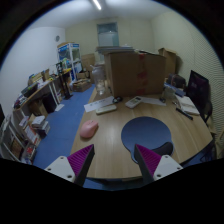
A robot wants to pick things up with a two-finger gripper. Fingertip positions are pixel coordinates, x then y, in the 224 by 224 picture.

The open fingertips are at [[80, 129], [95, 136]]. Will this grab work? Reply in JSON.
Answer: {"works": true}

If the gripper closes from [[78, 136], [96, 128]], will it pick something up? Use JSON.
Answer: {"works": false, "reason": "slips"}

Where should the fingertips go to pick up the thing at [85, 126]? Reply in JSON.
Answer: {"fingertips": [[78, 133], [96, 133]]}

